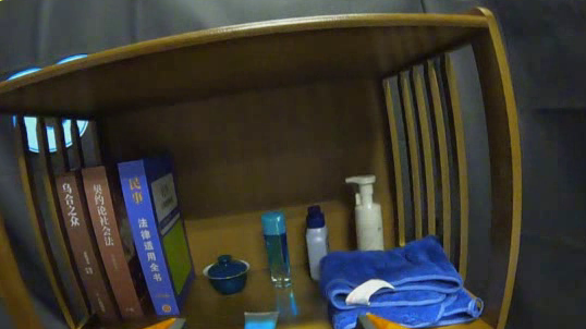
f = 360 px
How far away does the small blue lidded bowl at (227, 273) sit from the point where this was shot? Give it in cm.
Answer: 55.0 cm
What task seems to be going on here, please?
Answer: Arranging items on a shelf
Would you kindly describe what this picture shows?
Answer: A wooden shelf with slatted sides holds several books, a dark teal lidded bowl, a few bottles and a folded blue towel, with the tips of a gripper at the bottom edge.
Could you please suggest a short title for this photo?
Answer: Wooden shelf with everyday items
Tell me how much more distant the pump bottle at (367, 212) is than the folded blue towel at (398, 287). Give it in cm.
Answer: 19.4 cm
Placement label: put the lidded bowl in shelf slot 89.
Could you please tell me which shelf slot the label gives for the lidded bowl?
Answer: The label gives shelf slot 89.
